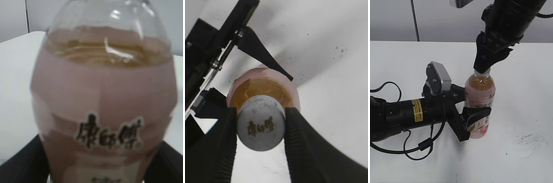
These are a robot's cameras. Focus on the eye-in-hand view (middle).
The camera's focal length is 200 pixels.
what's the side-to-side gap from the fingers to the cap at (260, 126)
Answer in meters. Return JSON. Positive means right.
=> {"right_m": -0.001}
